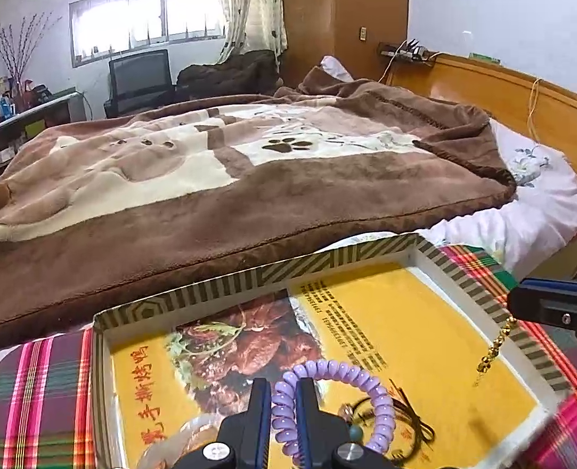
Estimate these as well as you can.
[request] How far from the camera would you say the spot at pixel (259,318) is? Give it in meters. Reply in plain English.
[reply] The estimated depth of the spot at pixel (259,318) from the camera is 0.272 meters.
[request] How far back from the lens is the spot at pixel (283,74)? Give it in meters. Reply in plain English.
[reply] In camera coordinates, the spot at pixel (283,74) has a depth of 2.311 meters.
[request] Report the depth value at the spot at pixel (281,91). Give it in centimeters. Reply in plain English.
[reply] The spot at pixel (281,91) appears at a camera distance of 175.5 centimeters.
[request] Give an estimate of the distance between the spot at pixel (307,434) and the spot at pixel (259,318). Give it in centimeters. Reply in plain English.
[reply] As the crow flies, the spot at pixel (307,434) to the spot at pixel (259,318) is 19.6 centimeters.
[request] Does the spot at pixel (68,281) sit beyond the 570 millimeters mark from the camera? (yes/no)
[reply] No
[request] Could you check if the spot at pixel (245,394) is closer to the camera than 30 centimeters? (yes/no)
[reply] Yes
